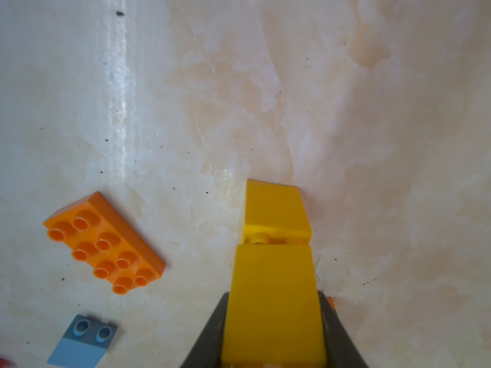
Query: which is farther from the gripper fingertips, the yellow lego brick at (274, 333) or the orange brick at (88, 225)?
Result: the orange brick
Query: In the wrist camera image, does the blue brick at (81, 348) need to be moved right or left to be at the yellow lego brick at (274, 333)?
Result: right
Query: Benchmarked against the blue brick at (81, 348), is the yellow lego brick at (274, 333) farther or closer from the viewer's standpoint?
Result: closer
